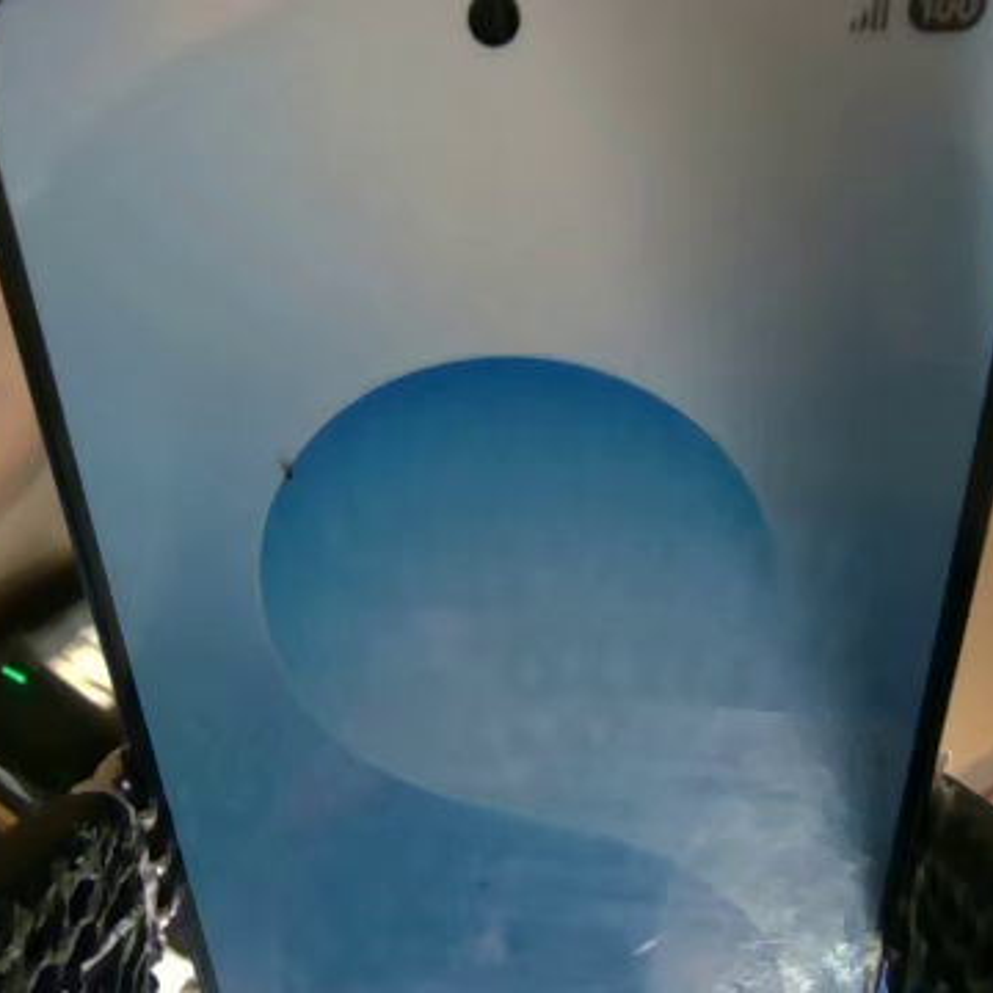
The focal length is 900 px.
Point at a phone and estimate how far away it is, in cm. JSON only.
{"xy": [519, 291], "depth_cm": 7.1}
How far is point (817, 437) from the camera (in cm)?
7.4
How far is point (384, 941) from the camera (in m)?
0.10
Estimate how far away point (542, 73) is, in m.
0.06
